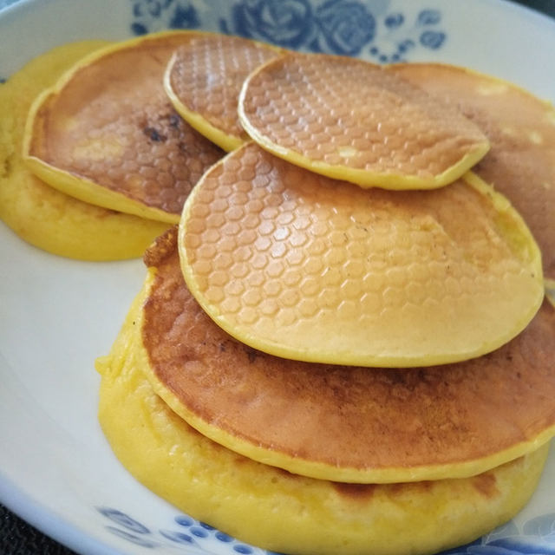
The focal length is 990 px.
Of the golden brown pancake near (x=356, y=265) and pixel (x=62, y=98), the one with the larger depth is pixel (x=62, y=98).
Of pixel (x=114, y=285) and pixel (x=366, y=349), the one with the larger depth is pixel (x=114, y=285).
As far as I can tell, pixel (x=81, y=342) is 10.2 inches from the camera.
Measured in 3D, the distance from pixel (x=114, y=285) to the golden brown pancake near (x=356, y=265) is 3.0 inches.
Between pixel (x=62, y=98) and pixel (x=366, y=349), the distance is 5.1 inches.
